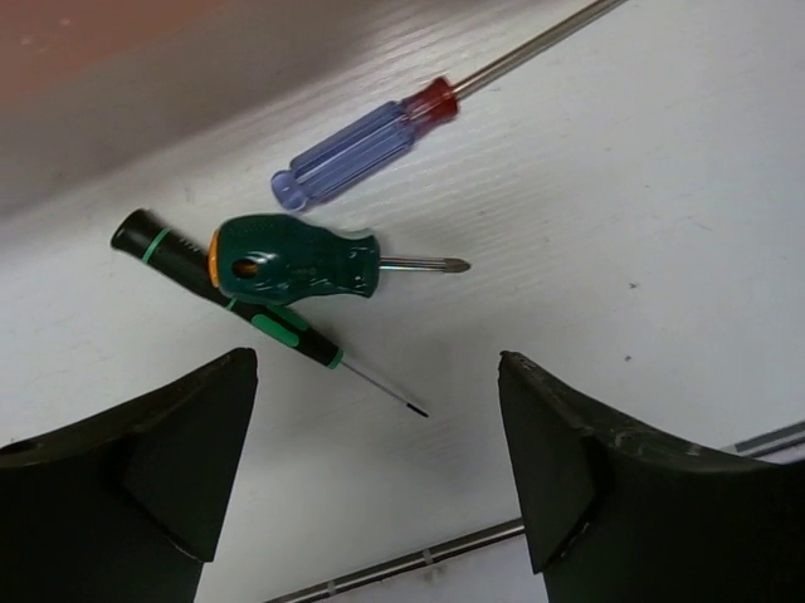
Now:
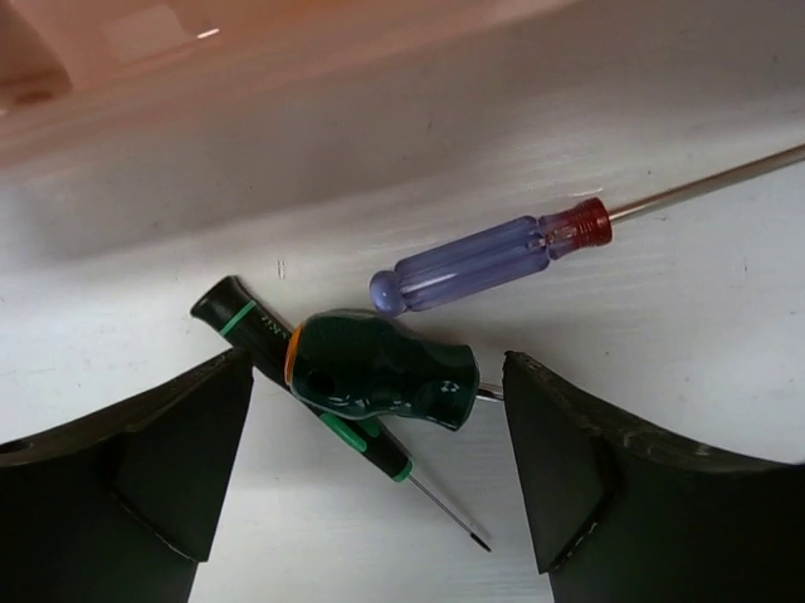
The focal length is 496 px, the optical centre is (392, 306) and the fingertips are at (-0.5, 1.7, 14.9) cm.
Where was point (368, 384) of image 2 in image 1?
[285, 264]
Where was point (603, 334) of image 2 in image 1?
[474, 197]
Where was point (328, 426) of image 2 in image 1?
[260, 329]
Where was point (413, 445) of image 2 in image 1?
[338, 334]
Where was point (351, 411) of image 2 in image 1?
[275, 295]
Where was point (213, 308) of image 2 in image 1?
[130, 237]
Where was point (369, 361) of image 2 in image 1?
[283, 245]
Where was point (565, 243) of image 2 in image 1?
[424, 118]
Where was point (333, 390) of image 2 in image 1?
[255, 273]
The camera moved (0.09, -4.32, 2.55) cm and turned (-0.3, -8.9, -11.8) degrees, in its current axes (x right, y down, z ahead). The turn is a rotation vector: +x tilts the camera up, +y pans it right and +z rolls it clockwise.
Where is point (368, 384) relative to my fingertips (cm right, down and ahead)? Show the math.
Same point in image 1: (285, 264)
Lens distortion: small
Corrected for the turn = (285, 264) rotated by (0.3, 8.9, 11.8) degrees = (374, 249)
Shift in y = 249 - 384 = -135 px
Pixels from centre = 249 - 306 = -57 px
Depth = (focal length * move down - pixels from centre * move ahead) / shift = (496 * (-4.32) - (-57) * 2.55) / (-135) = (-2142.72 - (-145.35)) / (-135) = -1997.37 / (-135) = 14.8 cm
Right of the camera = (x - centre x) * depth / focal length = (368 - 392) * 14.8 / 496 = -0.7 cm
Down from the camera = (y - centre y) * depth / focal length = (384 - 306) * 14.8 / 496 = 2.3 cm
From the fingertips = (right, down, depth) - fingertips = (-0.7, 2.3, 14.8) - (-0.5, 1.7, 14.9) = (-0.2, 0.6, -0.1) cm
Is that point where the fingertips would close? yes
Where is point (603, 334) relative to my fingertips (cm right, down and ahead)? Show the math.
Same point in image 1: (474, 197)
Lens distortion: small
Corrected for the turn = (474, 197) rotated by (0.3, 8.9, 11.8) degrees = (578, 218)
Shift in y = 218 - 334 = -116 px
Pixels from centre = 218 - 306 = -88 px
Depth = (focal length * move down - pixels from centre * move ahead) / shift = (496 * (-4.32) - (-88) * 2.55) / (-116) = (-2142.72 - (-224.4)) / (-116) = -1918.32 / (-116) = 16.5 cm
Right of the camera = (x - centre x) * depth / focal length = (603 - 392) * 16.5 / 496 = 7.0 cm
Down from the camera = (y - centre y) * depth / focal length = (334 - 306) * 16.5 / 496 = 0.9 cm
From the fingertips = (right, down, depth) - fingertips = (7.0, 0.9, 16.5) - (-0.5, 1.7, 14.9) = (7.5, -0.8, 1.6) cm
Is that point where the fingertips would close? no
